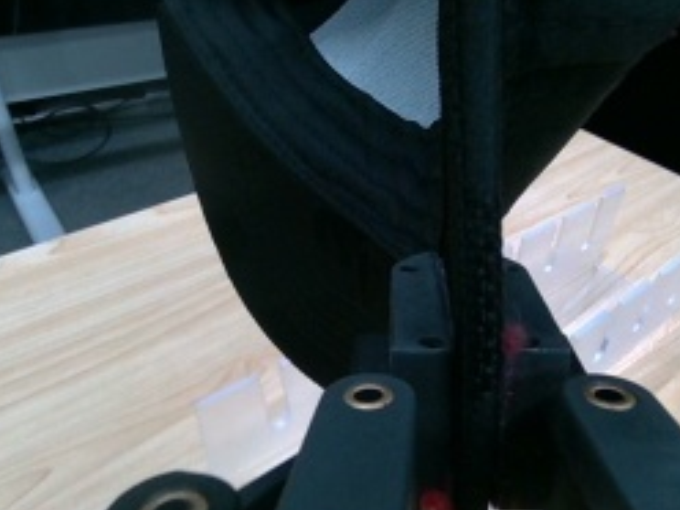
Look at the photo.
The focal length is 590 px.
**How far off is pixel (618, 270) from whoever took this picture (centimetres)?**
40.5 centimetres

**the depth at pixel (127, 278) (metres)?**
0.388 metres

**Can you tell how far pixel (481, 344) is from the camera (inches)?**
2.9 inches

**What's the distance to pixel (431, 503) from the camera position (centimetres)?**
7.7 centimetres

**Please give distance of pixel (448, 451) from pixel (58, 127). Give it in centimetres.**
205.1 centimetres

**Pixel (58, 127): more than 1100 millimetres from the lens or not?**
yes

